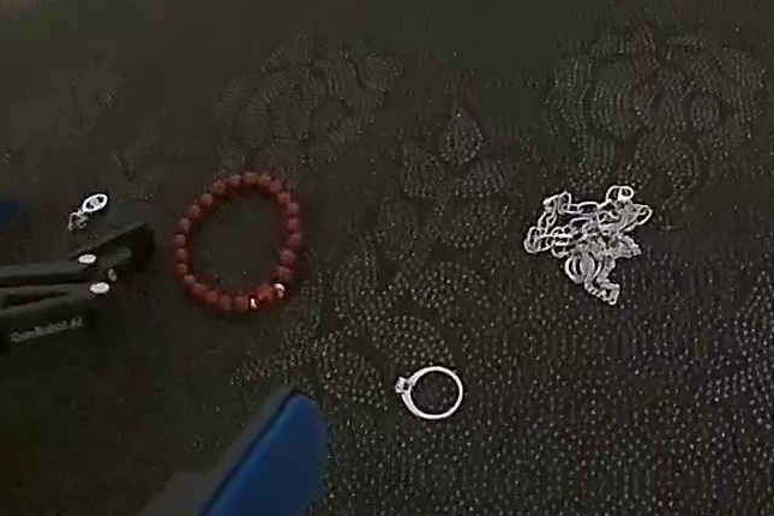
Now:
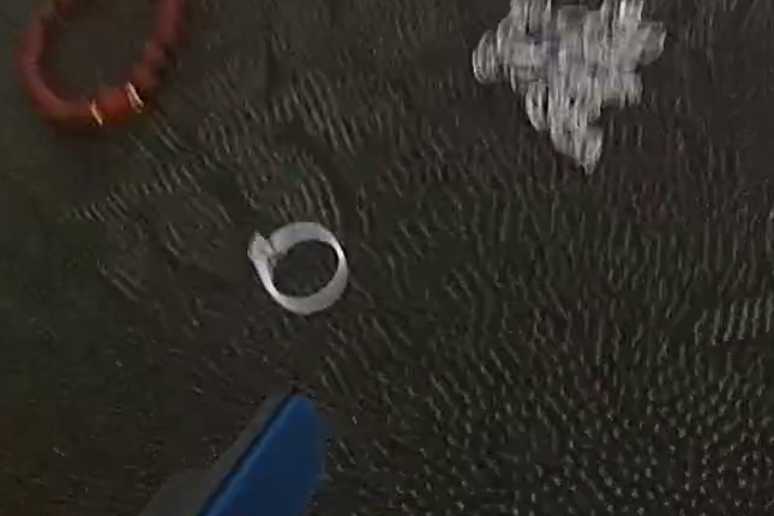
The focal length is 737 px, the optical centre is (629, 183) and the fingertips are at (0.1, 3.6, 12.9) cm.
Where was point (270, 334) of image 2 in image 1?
[419, 439]
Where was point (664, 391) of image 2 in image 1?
[681, 438]
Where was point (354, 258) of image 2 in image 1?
[466, 382]
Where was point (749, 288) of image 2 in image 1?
[728, 366]
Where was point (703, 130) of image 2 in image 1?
[684, 266]
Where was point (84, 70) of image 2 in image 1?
[231, 271]
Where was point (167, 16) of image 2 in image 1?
[291, 227]
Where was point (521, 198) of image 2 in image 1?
[571, 329]
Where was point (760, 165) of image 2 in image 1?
[726, 283]
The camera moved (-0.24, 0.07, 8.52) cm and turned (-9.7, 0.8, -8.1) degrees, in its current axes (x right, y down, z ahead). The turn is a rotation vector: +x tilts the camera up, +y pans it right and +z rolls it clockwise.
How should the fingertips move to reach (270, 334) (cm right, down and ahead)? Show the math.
Match in image 1: (419, 439)
Lens distortion: too large to triangulate
Depth by eye: about 14.1 cm
Right of the camera: about -7.6 cm
Down from the camera: about 3.2 cm
From the fingertips = (right, down, depth) - fingertips = (-7.6, 3.2, 14.1) - (0.1, 3.6, 12.9) = (-7.7, -0.4, 1.2) cm
Between the fingers? no
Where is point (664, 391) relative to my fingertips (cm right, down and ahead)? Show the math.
Match in image 1: (681, 438)
Lens distortion: too large to triangulate
Depth by eye: about 14.3 cm
Right of the camera: about 0.7 cm
Down from the camera: about 4.2 cm
From the fingertips = (right, down, depth) - fingertips = (0.7, 4.2, 14.3) - (0.1, 3.6, 12.9) = (0.6, 0.6, 1.4) cm
Between the fingers? maybe
